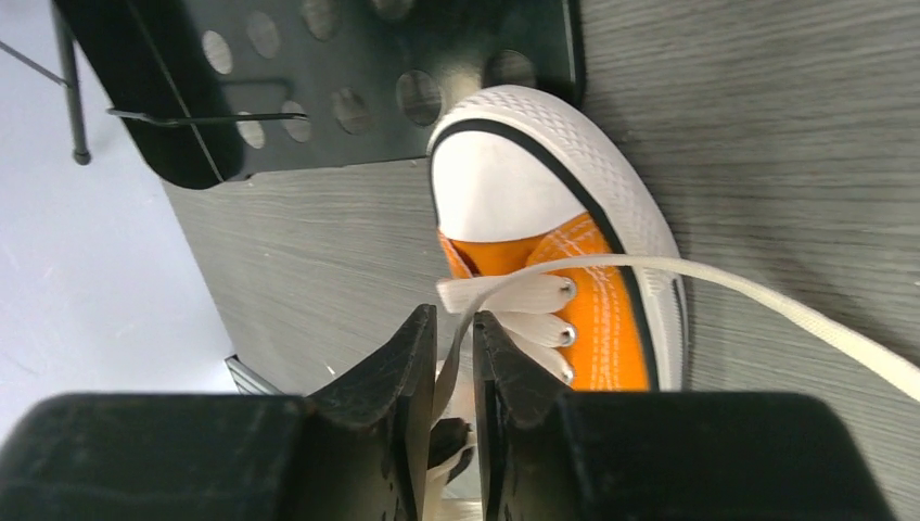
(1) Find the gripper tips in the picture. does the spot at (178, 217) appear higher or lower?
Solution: Higher
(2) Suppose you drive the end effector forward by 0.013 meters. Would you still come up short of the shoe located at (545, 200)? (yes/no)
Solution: Yes
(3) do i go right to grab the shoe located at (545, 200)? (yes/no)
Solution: Yes
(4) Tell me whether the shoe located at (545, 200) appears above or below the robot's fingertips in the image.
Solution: Above
